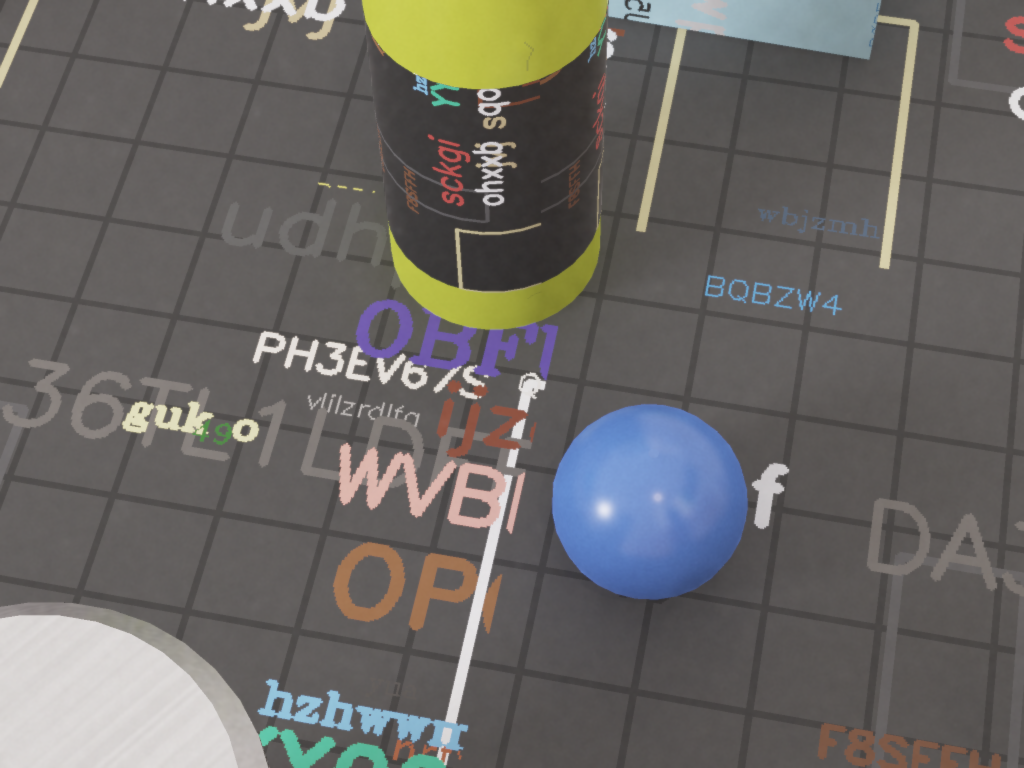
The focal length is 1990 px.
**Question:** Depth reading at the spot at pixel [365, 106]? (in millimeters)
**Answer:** around 488mm

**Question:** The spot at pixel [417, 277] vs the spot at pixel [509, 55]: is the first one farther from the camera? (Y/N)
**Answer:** Y

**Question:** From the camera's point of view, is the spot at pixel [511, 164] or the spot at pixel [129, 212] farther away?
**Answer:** the spot at pixel [129, 212]

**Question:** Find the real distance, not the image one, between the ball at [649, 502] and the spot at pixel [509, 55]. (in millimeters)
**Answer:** around 90mm

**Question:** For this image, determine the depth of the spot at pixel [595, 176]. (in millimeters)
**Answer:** around 429mm

